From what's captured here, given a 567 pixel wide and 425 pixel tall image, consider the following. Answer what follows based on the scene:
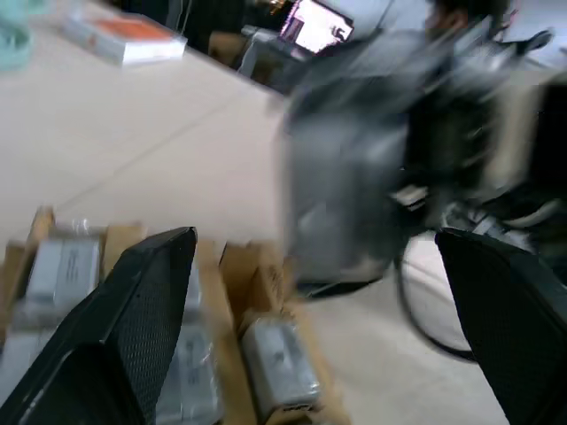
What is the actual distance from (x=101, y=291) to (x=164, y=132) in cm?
35.9

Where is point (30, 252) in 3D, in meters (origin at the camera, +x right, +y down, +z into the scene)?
(-0.117, 0.018, 0.160)

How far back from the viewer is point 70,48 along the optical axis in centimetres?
47.8

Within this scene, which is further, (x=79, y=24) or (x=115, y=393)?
(x=79, y=24)

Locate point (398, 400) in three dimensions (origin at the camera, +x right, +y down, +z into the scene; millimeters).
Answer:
(75, 123, 229)

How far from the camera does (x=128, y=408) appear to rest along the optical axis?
6.3cm

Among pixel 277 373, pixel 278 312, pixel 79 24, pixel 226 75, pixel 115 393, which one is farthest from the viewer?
pixel 226 75

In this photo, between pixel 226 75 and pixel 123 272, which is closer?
pixel 123 272

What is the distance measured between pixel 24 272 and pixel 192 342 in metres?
0.08

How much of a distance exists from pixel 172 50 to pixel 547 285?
660mm

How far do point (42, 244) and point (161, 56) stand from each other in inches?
19.94

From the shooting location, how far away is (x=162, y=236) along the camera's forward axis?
9.0cm

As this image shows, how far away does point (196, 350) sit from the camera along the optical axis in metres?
0.15

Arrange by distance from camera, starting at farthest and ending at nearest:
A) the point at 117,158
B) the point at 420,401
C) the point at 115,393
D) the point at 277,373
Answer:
the point at 117,158 → the point at 420,401 → the point at 277,373 → the point at 115,393

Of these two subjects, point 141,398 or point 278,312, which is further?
point 278,312

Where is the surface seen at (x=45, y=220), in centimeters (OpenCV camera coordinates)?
(-12.2, 0.4, 17.7)

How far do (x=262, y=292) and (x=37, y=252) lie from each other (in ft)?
0.38

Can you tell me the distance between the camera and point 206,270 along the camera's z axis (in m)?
0.20

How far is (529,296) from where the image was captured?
6.3cm

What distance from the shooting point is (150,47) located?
0.53 metres

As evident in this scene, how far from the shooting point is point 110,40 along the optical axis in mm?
483

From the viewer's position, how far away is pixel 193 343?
14.8 cm
